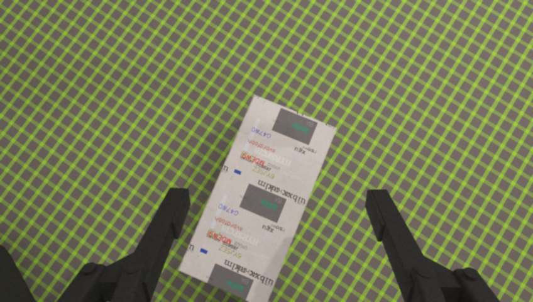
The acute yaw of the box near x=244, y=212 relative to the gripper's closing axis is 68°.
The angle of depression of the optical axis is 82°.
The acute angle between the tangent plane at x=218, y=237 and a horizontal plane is 0°.
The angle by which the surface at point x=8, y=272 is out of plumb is 0°.
